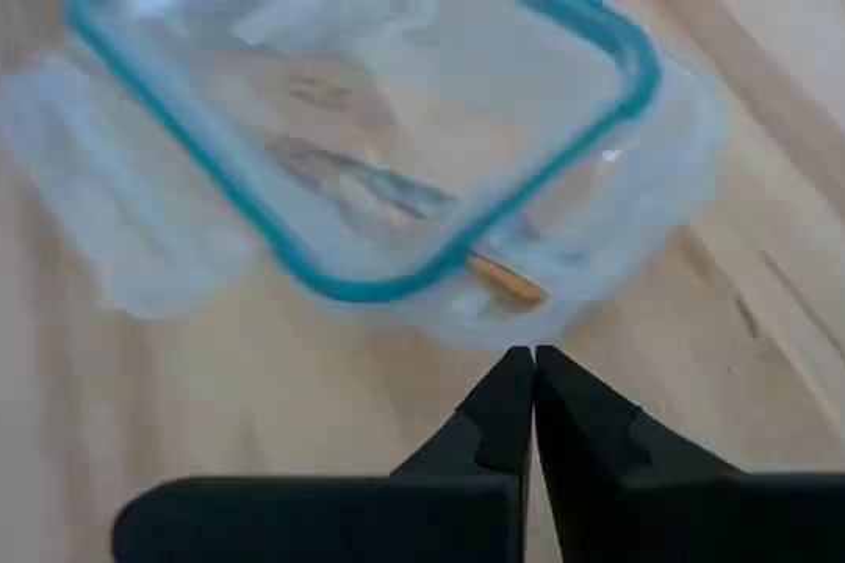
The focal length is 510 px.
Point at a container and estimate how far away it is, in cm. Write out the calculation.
Position in the image: (453, 149)
Edges: (89, 173), (712, 173)
Size in pixels = 712 - 89 = 623 px
Actual size ≈ 25.3 cm
Distance = focal length * actual size / size in pixels = 510 * 25.3 / 623 = 20.7 cm
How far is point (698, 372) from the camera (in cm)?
16.8
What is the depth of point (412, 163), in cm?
20.6
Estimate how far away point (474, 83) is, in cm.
22.4
